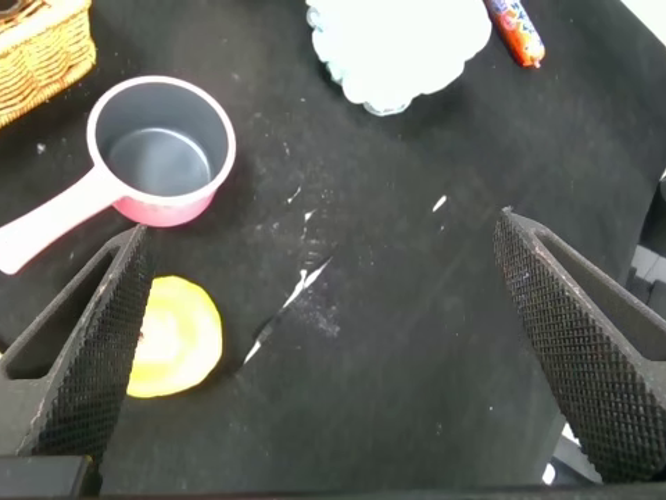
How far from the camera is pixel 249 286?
316mm

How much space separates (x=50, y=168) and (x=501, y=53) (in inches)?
18.66

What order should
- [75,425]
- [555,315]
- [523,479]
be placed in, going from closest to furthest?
[75,425] < [555,315] < [523,479]

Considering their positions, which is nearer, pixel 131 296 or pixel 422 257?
pixel 131 296

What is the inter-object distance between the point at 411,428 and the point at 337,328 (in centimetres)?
9.1

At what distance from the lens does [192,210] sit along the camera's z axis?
0.944 ft

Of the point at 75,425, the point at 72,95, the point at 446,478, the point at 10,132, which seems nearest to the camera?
the point at 75,425

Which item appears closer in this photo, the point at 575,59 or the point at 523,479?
the point at 523,479

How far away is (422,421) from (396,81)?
26.1 centimetres

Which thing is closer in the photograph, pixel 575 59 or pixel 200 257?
pixel 200 257

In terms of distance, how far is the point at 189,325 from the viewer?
0.239m

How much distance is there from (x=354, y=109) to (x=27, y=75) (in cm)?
25.7

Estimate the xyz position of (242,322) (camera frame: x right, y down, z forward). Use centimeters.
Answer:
(-6.3, 5.0, 30.6)

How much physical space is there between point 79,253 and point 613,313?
0.933ft

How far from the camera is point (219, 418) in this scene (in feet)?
0.920

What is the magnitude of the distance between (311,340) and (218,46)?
0.252 meters

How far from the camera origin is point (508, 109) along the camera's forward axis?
492 millimetres

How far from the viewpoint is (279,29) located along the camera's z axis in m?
0.398

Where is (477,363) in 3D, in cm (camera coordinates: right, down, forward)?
(11.7, 9.2, 37.8)

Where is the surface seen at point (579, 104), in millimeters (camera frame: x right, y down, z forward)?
(283, -168, 547)

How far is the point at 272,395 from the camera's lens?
30.0 cm

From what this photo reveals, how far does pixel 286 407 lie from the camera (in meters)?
0.301

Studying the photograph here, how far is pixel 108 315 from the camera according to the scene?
0.087 meters
